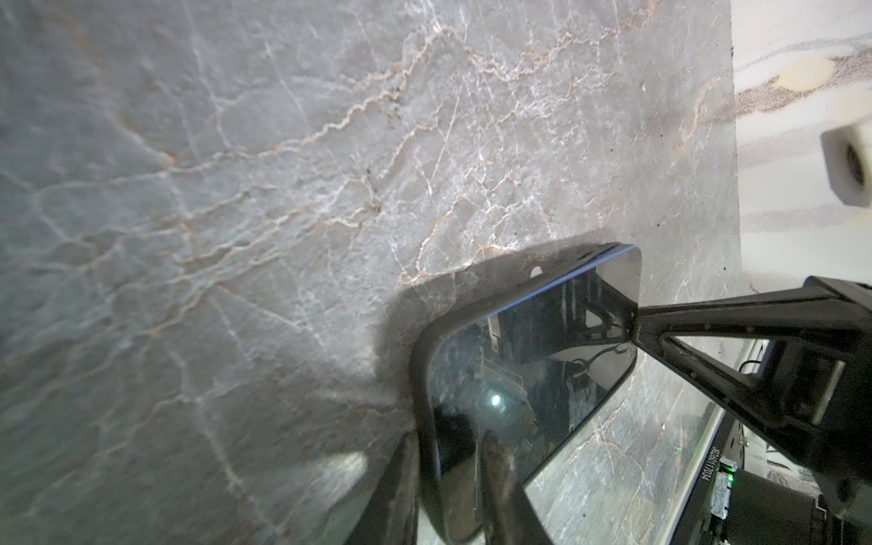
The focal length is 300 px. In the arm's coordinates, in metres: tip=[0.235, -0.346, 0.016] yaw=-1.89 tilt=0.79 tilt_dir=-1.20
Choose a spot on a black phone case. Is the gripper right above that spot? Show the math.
Black phone case: pixel (423, 359)
Spot straight below the gripper: (443, 445)
Error right in the image ≈ -0.008 m
Error up in the image ≈ 0.026 m
Image right, in the arm's axes = (cos(yaw), sin(yaw)) = (cos(-1.89), sin(-1.89)) = (-0.314, -0.949)
Image up, in the arm's axes = (-sin(yaw), cos(yaw)) = (0.949, -0.314)
Move = error right · image right + error up · image up = -0.008 · (-0.314, -0.949) + 0.026 · (0.949, -0.314) = (0.027, -0.001) m
Goal = tip + move = (0.235, -0.346) + (0.027, -0.001) = (0.262, -0.347) m
Length of the move = √(0.027² + (-0.001)²) = 0.027 m
Lined up (within 0.02 m)? 0.027 ≥ 0.02, so no
